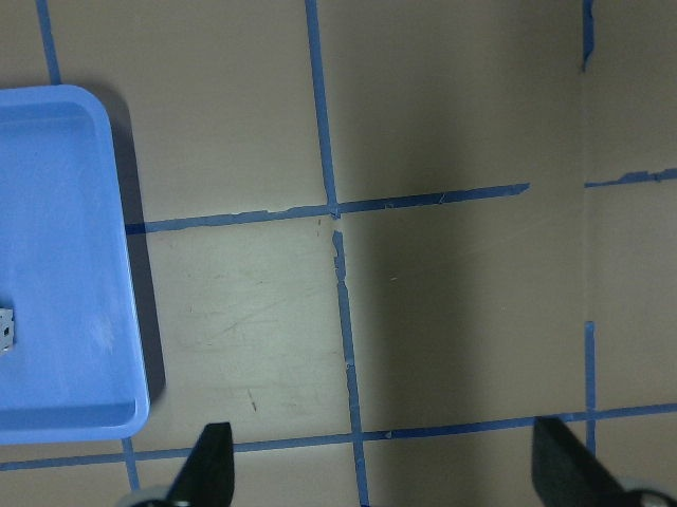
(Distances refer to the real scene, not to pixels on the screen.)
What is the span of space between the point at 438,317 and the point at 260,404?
7.93 inches

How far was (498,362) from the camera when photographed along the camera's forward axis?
0.493 metres

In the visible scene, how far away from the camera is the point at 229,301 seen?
0.484 metres

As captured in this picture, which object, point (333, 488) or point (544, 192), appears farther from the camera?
point (333, 488)

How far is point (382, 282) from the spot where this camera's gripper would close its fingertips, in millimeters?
322

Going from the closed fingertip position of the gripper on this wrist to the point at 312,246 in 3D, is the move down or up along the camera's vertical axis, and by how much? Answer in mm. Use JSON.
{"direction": "up", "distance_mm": 66}

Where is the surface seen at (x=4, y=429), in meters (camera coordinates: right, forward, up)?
(-0.334, 0.484, -0.173)

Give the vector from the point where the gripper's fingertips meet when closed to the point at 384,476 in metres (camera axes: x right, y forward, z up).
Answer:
(0.033, 0.357, -0.176)

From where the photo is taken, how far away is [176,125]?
454 mm

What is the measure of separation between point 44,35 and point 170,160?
15.5 centimetres

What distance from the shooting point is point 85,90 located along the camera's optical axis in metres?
0.421

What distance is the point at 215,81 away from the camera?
44.6 centimetres

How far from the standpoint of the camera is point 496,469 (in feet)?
1.689

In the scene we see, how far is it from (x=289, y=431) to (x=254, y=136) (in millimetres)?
299

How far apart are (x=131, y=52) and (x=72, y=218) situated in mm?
165

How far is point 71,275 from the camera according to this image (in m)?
0.478

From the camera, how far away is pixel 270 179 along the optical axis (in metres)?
0.462

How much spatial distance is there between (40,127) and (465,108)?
0.393m

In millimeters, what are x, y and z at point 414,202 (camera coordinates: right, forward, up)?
(69, 465, 51)

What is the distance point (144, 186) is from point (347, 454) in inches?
13.33

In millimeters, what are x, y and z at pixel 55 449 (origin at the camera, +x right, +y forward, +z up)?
(-301, 515, -205)

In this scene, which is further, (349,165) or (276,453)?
(276,453)

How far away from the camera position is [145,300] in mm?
484

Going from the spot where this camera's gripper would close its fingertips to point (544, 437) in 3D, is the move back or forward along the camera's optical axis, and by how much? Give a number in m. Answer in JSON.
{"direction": "back", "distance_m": 0.024}
